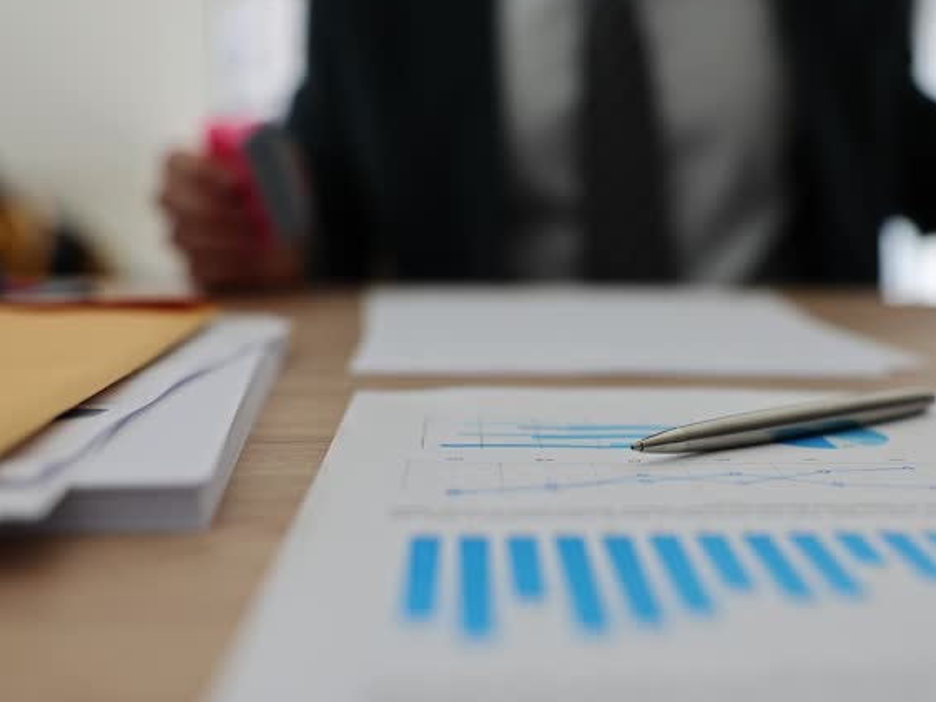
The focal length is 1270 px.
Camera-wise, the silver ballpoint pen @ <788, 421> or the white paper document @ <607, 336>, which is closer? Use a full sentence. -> Looking at the silver ballpoint pen @ <788, 421> and the white paper document @ <607, 336>, the camera sits closer to the silver ballpoint pen.
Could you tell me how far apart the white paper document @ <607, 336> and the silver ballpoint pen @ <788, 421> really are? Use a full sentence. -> The Euclidean distance from the white paper document @ <607, 336> to the silver ballpoint pen @ <788, 421> measures 20.3 cm.
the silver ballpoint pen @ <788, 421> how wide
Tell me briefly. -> The width of the silver ballpoint pen @ <788, 421> is 0.8 cm.
